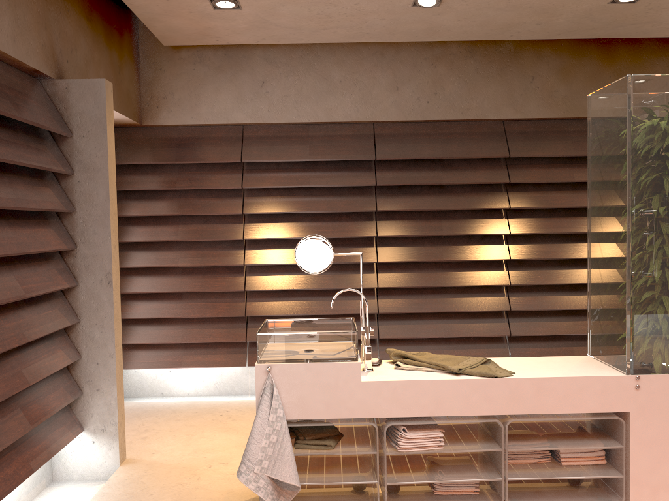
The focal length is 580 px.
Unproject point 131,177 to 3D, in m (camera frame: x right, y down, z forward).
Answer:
(-1.49, -0.54, 4.27)

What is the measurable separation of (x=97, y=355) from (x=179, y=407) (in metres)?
1.14

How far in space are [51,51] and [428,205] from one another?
260 centimetres

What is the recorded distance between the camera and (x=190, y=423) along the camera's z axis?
12.0ft

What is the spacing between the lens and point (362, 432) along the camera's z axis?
2.57 meters

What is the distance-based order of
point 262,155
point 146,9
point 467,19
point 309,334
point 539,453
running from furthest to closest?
point 262,155 → point 467,19 → point 146,9 → point 539,453 → point 309,334

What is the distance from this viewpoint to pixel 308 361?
233 centimetres

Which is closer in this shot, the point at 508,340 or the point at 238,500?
the point at 238,500

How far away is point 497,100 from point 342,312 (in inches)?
77.0

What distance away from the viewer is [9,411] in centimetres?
241

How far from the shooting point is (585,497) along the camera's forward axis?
243cm

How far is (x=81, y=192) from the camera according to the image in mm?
2953

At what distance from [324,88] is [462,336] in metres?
2.11

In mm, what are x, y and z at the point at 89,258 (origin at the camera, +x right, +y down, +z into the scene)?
(-1257, 39, 2970)

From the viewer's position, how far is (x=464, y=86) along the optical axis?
169 inches

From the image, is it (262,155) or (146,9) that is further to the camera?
(262,155)

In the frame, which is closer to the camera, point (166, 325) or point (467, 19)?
point (467, 19)

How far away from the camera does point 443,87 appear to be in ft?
14.1

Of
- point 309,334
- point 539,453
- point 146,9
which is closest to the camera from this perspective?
point 309,334

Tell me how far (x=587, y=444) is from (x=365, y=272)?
220 centimetres

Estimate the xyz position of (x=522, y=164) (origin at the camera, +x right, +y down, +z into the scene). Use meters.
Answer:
(1.40, -0.64, 4.32)

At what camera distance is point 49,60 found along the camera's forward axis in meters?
2.86

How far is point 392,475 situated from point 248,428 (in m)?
1.39
